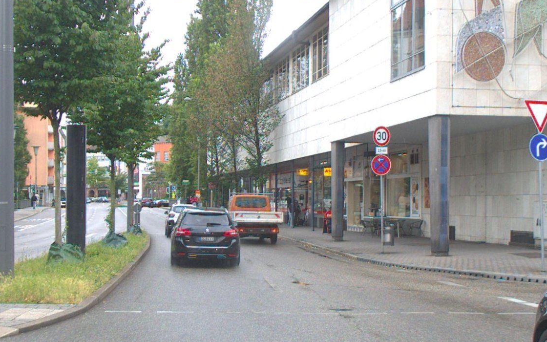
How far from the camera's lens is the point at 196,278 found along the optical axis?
17.1 m

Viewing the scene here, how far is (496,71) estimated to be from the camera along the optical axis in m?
22.8

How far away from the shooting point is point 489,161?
91.5 feet

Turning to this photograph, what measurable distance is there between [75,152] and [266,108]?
28293 mm

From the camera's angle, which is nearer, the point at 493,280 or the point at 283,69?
the point at 493,280

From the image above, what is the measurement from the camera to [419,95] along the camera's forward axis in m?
23.8

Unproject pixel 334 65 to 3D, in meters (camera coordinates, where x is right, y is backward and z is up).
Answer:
(2.45, -32.29, 4.06)

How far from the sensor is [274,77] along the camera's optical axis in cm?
5008

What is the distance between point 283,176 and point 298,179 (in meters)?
3.10

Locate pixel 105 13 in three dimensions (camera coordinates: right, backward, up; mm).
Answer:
(-3571, -16691, 3177)

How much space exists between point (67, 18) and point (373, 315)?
8.46 meters

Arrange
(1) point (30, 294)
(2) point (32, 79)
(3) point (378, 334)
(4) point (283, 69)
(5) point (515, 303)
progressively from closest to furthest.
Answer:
(3) point (378, 334), (1) point (30, 294), (5) point (515, 303), (2) point (32, 79), (4) point (283, 69)

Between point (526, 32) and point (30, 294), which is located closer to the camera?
point (30, 294)

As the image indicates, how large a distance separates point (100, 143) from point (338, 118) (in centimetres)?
1115

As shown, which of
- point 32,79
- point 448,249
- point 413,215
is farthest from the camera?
point 413,215

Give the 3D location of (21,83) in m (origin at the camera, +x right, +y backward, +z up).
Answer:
(-5.27, -16.33, 1.74)

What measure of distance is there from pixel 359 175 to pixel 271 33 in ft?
40.8

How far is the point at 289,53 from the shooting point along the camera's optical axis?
4574 centimetres

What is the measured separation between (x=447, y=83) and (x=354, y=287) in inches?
338

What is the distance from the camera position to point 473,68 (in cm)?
2264

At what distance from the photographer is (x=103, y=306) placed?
12092 millimetres

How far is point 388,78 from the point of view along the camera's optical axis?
1034 inches

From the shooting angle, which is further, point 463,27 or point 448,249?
point 448,249
